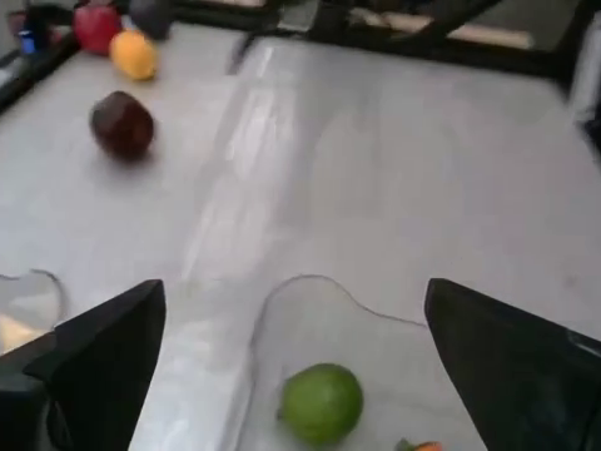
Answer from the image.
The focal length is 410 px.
left/right shift for the green fruit located at (321, 401) (inches): 1 right
pre-approach fingertip alignment for the dark red fruit located at (122, 125) (inches): 6 left, then 1 up
camera depth of the green fruit located at (321, 401) (inches): 9
TCP to the dark red fruit located at (122, 125) along tool axis (inches): 13
Up/down (gripper camera) from the gripper axis to the green fruit located at (321, 401): down
